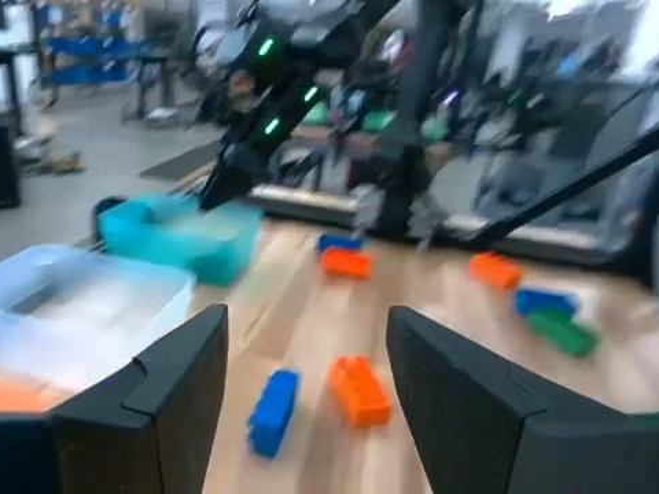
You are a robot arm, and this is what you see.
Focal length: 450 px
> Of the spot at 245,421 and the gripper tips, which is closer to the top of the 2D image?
The gripper tips are closer to the top edge than the spot at 245,421.
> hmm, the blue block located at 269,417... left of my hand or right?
Left, that's it.
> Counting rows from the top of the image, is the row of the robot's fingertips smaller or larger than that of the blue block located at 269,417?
The row number is smaller for the robot's fingertips.
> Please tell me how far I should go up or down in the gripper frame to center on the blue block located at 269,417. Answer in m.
Go 0.170 meters down.
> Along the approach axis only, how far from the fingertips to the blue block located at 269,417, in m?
Looks like 0.166 meters.
